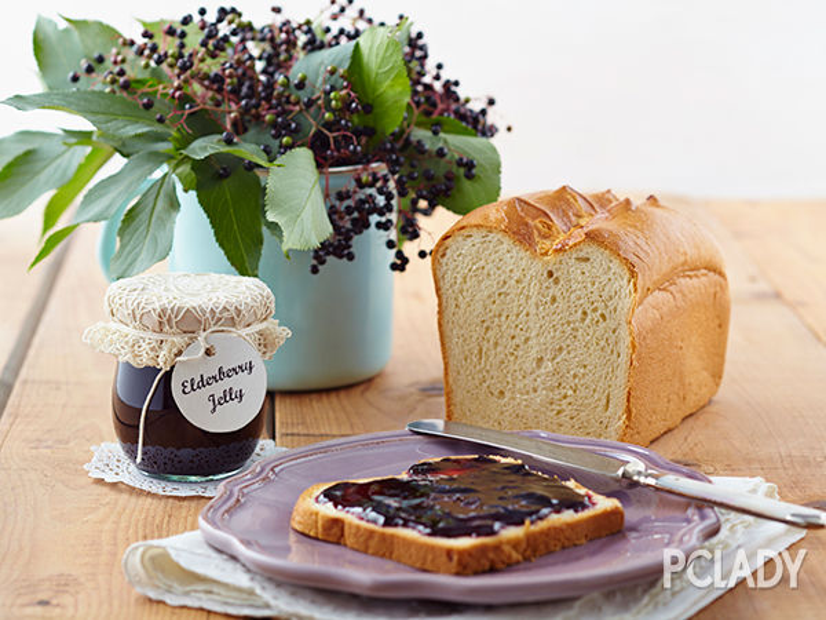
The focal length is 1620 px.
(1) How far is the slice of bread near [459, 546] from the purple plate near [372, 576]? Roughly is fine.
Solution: approx. 0.03 m
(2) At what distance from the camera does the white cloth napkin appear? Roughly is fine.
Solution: approx. 0.61 m
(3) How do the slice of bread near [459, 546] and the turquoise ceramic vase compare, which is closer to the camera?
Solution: the slice of bread
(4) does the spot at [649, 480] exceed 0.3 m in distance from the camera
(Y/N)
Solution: Y
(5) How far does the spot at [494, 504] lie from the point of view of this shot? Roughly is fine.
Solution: approx. 0.64 m
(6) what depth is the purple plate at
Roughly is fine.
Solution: approx. 0.60 m
